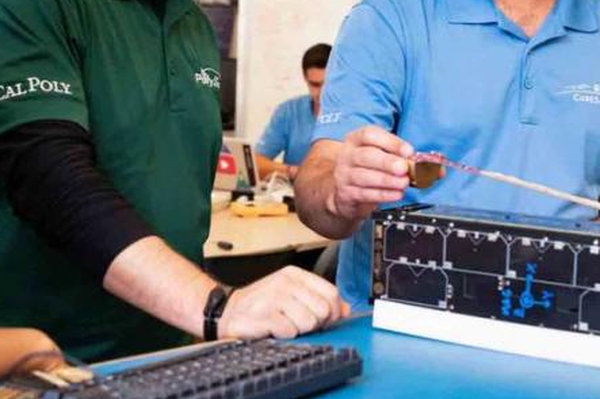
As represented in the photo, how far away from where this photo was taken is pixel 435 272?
175 cm

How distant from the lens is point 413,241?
1.77 m

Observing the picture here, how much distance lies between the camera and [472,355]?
168 centimetres

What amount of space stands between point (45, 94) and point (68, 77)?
7 centimetres

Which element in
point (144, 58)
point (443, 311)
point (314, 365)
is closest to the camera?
point (314, 365)

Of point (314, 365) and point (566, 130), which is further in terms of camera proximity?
point (566, 130)

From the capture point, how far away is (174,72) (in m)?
2.19

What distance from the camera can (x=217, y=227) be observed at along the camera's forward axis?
191 inches

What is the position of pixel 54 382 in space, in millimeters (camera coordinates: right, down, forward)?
(-241, 180, 1298)

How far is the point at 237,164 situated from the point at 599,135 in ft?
10.9

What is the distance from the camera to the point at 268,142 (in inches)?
260

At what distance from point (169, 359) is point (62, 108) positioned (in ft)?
1.87

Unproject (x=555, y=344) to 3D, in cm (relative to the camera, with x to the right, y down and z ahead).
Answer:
(32, 18, 166)

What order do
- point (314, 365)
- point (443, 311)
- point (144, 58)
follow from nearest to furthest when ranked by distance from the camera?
point (314, 365), point (443, 311), point (144, 58)

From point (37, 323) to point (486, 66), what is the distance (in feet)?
2.93

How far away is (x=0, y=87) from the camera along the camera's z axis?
185 cm

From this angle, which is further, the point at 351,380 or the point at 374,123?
the point at 374,123

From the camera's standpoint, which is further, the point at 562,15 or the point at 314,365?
the point at 562,15

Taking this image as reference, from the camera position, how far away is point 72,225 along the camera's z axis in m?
1.78

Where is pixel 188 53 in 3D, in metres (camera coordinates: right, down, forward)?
(-0.19, -0.25, 2.25)

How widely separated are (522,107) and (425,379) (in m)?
0.89

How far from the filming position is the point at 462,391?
1494 millimetres

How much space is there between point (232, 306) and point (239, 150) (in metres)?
3.95
